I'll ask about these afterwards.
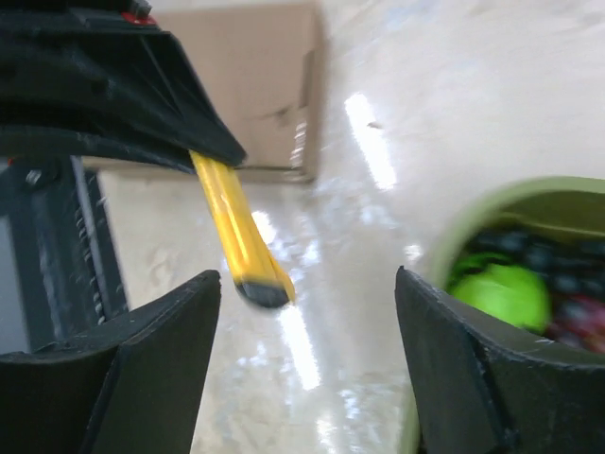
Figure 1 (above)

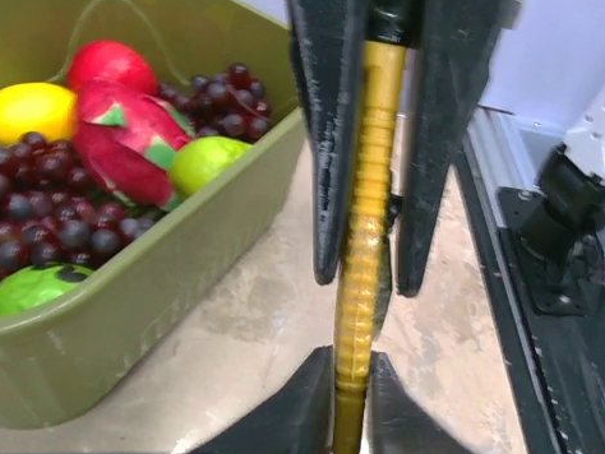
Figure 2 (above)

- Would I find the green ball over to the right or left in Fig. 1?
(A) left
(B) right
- (B)
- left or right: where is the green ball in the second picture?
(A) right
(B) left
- (B)
